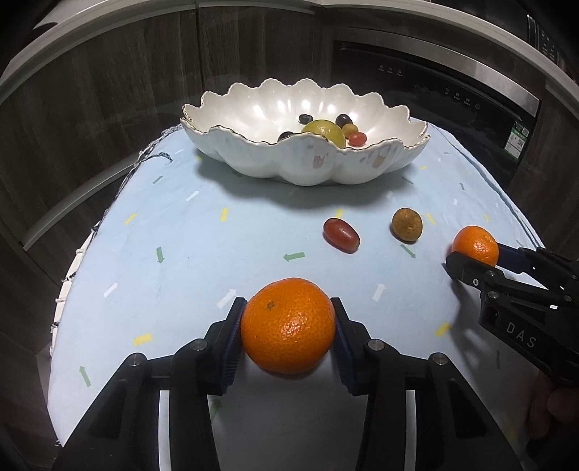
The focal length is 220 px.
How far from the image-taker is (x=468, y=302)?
12.4 centimetres

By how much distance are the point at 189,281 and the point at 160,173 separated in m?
0.163

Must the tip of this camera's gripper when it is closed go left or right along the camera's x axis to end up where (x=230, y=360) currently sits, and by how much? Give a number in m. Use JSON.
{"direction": "left", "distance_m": 0.021}

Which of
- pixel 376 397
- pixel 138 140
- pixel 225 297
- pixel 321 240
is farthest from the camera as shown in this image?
pixel 138 140

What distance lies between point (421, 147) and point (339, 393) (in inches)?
7.86

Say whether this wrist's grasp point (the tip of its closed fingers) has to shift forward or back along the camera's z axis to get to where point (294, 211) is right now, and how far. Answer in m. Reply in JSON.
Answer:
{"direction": "forward", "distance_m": 0.053}

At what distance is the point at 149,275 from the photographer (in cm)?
14.0

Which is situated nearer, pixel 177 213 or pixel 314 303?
pixel 314 303

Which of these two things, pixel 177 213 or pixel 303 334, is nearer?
pixel 303 334

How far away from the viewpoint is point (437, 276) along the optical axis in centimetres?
14.0

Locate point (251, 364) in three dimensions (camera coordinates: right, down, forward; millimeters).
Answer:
(-19, 63, 106)

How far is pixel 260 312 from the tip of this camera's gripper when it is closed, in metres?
0.041

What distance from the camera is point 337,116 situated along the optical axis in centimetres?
30.4

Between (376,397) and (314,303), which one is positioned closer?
(376,397)

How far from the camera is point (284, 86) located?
0.303 meters

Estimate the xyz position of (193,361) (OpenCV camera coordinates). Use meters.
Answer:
(-0.032, 0.039, 0.065)

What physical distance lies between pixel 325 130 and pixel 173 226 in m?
0.162

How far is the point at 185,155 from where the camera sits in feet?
0.817

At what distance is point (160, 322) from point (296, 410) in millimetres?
95

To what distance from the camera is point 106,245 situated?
0.152m

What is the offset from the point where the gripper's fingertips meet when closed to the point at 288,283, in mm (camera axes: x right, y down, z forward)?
(1, -18, -28)

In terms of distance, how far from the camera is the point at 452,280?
0.451 ft

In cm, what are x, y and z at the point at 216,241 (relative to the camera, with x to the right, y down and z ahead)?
(-5.2, -0.4, 16.1)

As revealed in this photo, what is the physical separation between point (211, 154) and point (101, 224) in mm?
138

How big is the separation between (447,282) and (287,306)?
13.1 cm

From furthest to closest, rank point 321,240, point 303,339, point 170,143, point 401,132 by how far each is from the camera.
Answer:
point 170,143 > point 401,132 > point 321,240 > point 303,339

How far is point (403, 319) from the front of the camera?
12.1 centimetres
